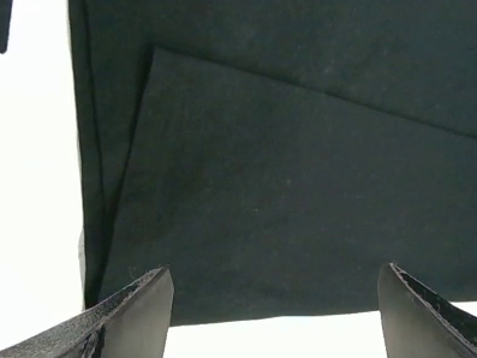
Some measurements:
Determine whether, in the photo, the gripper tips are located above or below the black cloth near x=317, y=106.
below

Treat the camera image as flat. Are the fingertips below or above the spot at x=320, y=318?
above

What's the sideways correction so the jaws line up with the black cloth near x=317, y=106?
2.7 centimeters right

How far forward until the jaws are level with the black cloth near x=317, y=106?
approx. 16.4 centimeters

